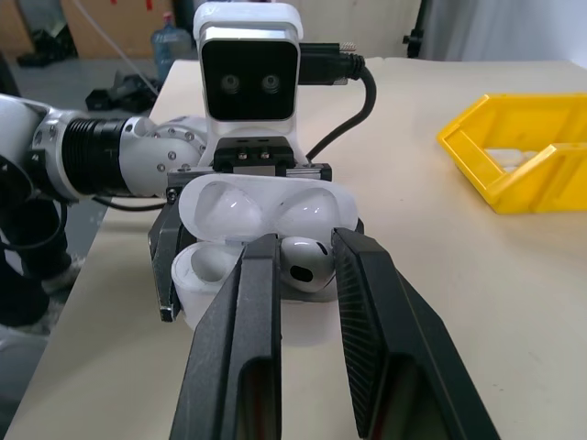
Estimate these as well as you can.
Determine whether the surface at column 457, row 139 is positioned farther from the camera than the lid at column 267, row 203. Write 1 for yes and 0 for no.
1
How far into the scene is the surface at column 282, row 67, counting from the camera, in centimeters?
14.5
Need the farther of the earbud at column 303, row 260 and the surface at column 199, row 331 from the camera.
earbud at column 303, row 260
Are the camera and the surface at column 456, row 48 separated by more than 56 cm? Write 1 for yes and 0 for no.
1
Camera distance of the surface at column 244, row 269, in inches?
2.9
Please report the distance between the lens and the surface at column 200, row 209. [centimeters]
10.7
